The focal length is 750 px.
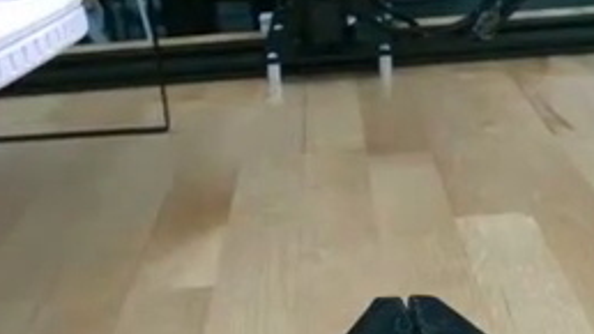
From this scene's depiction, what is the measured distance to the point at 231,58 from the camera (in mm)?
758

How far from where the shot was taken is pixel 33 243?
47.5cm

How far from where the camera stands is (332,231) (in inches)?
17.89

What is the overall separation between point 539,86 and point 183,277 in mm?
388

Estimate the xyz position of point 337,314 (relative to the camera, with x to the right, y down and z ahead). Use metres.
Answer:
(0.021, 0.075, 0.376)

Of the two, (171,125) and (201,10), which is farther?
(201,10)

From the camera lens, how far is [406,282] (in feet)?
1.300

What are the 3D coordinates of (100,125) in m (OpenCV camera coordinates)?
(-0.171, -0.035, 0.659)

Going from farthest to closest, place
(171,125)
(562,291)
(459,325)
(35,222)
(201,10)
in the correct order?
(201,10) > (171,125) > (35,222) > (562,291) > (459,325)

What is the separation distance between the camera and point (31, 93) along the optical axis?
772 millimetres

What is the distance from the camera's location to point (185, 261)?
0.439 metres

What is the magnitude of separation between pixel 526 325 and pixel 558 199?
0.137m

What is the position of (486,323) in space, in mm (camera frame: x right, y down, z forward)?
(93, 76, 356)

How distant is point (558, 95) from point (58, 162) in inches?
16.43

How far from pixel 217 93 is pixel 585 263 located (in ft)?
1.341

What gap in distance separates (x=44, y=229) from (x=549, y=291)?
31.8 cm

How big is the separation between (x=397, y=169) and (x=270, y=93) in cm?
20.8

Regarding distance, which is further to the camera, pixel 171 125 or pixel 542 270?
pixel 171 125

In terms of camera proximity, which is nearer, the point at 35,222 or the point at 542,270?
the point at 542,270

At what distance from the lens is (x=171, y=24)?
3.478 ft

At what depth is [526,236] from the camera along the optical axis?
1.402 ft

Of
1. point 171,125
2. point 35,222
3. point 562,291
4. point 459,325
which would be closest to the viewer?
point 459,325

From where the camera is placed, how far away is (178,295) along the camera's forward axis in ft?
1.329
